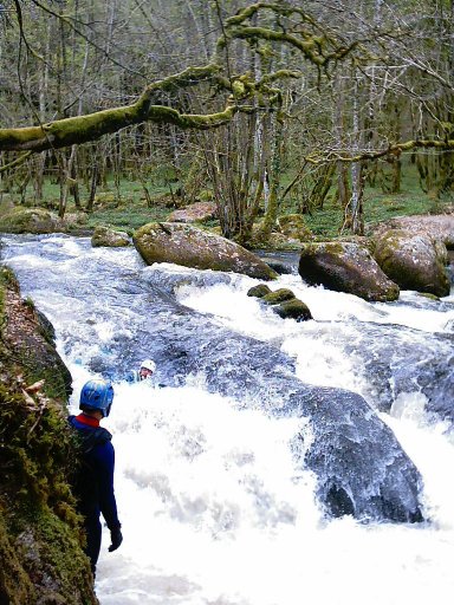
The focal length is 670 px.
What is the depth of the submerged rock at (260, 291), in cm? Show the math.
Edge pixels: (247, 295), (269, 287)
True size ~ 35.2 cm
Size in the image = sqrt((269 - 247)**2 + (295 - 287)**2) = 23 px
Depth = focal length * true size / size in the image = 670 * 35.2 / 23 = 1025.4 cm
